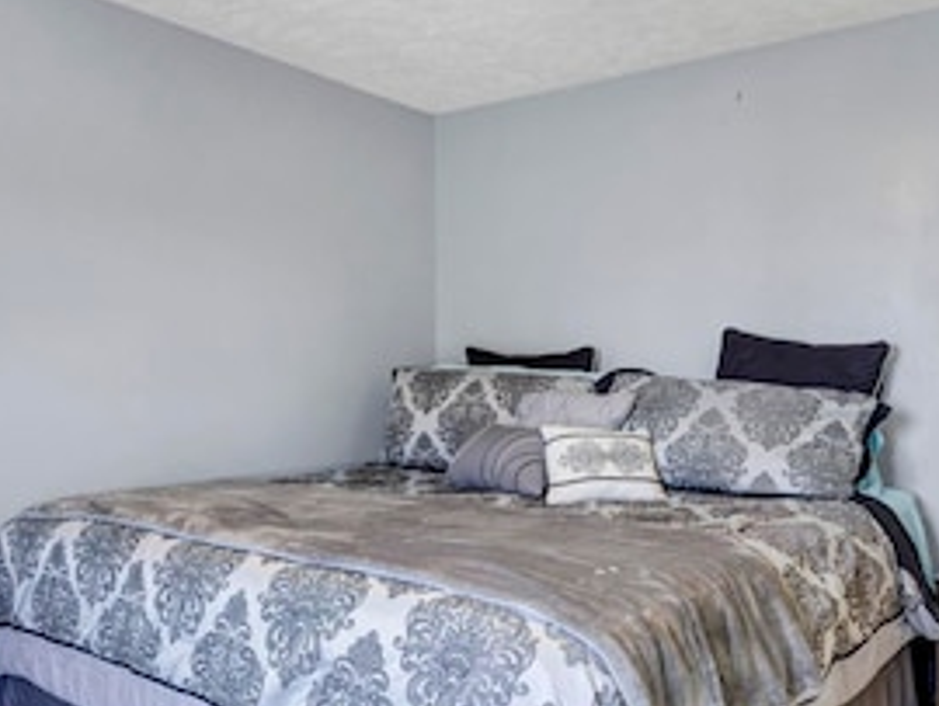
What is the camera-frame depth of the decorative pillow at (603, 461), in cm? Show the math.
Edges: (544, 466), (657, 463)
Real span parallel to the image plane: about 33.2 cm
Span in the image = sqrt((657 - 544)^2 + (466 - 463)^2) = 113 px
Focal length: about 920 px
Distance from the camera = focal length * real span / span in the image = 920 * 33.2 / 113 = 270.3 cm
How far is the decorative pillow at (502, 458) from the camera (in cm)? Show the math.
Edges: (445, 470), (546, 470)
Real span parallel to the image plane: about 30.8 cm
Span in the image = 546 - 445 = 101 px
Distance from the camera = focal length * real span / span in the image = 920 * 30.8 / 101 = 280.6 cm
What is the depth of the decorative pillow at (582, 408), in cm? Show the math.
Edges: (515, 407), (631, 409)
Real span parallel to the image plane: about 38.4 cm
Span in the image = sqrt((631 - 515)^2 + (409 - 407)^2) = 116 px
Distance from the camera = focal length * real span / span in the image = 920 * 38.4 / 116 = 304.6 cm
